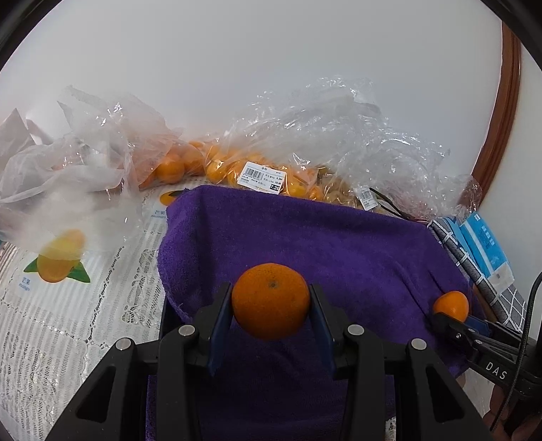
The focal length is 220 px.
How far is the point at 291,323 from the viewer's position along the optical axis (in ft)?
0.31

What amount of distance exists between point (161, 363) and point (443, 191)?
2.007 feet

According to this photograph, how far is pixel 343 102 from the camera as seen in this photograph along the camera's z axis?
1.023 feet

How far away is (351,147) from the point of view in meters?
0.34

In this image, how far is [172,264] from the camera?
128 millimetres

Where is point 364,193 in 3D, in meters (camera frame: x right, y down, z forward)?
(0.140, -0.042, 0.306)

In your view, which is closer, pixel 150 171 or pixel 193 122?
pixel 150 171

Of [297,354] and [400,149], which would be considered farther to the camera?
[400,149]

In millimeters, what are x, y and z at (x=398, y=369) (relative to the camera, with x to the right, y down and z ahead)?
(49, 56, 58)

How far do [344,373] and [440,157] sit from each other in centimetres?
39.4

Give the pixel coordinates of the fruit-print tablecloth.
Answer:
(61, 306)

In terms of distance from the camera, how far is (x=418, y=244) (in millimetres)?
256

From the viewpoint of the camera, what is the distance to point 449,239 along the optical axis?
243 millimetres

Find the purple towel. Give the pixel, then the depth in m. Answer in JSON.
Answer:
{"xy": [327, 242], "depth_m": 0.238}

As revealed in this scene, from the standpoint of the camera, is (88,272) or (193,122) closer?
(88,272)

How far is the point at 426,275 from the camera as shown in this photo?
0.23 m

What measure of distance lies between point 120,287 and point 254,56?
35.2 centimetres

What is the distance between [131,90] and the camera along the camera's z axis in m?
0.27

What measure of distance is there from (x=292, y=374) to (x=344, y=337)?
0.244ft
